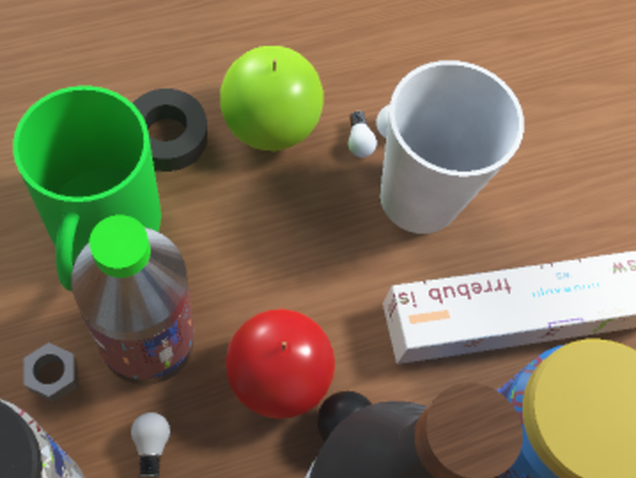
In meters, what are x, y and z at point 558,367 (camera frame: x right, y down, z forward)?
(0.127, 0.068, 0.441)

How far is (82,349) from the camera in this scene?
1.828ft

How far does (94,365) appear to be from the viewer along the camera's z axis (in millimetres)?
553

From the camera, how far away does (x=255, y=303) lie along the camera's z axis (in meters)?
0.58

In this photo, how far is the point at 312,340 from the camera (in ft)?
1.68

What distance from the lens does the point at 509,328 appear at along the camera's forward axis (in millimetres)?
557

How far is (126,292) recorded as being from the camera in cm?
43.6

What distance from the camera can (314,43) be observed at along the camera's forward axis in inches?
27.00

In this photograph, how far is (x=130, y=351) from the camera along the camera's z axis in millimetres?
482

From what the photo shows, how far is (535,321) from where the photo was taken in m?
0.56

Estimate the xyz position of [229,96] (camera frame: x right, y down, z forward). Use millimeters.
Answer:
(-63, -101, 593)

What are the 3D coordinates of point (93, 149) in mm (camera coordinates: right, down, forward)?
(-161, -64, 589)
